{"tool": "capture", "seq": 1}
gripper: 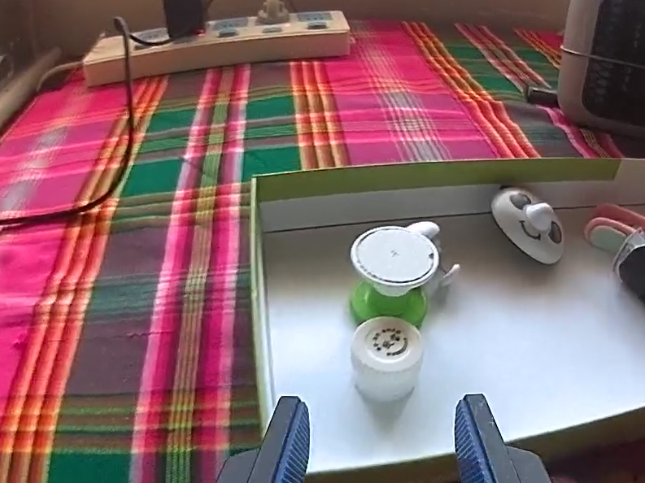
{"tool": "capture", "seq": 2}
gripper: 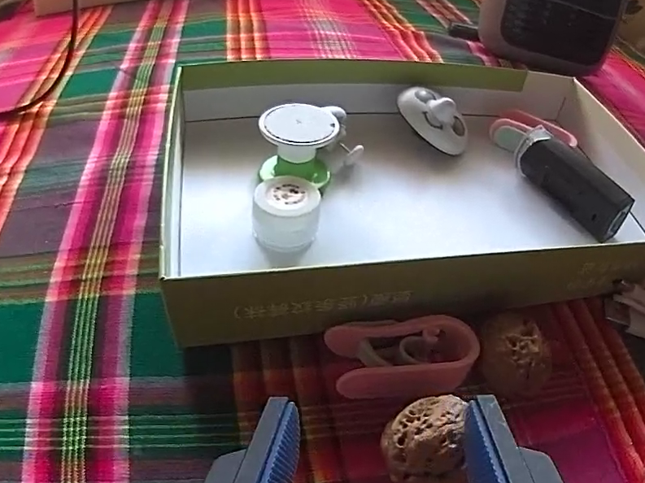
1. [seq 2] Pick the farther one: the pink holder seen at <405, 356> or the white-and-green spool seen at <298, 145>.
the white-and-green spool
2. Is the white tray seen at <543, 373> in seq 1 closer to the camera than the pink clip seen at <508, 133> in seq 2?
yes
